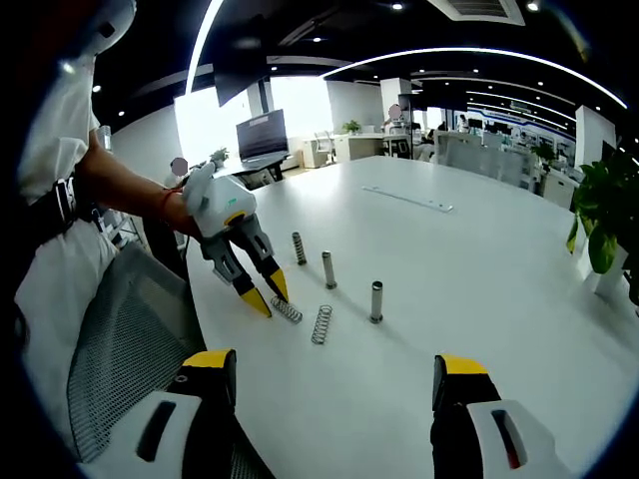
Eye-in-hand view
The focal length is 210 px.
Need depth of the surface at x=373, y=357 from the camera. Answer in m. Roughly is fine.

I'd say 0.21 m.

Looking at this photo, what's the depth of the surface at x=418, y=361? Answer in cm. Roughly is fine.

It's roughly 19 cm from the lens.

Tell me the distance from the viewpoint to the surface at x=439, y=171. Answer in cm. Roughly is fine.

That's 84 cm.

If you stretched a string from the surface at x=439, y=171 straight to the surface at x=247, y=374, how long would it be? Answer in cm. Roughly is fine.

They're about 103 cm apart.

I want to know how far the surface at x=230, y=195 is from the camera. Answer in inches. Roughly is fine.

8 in from the camera.

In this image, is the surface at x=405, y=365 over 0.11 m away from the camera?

Yes

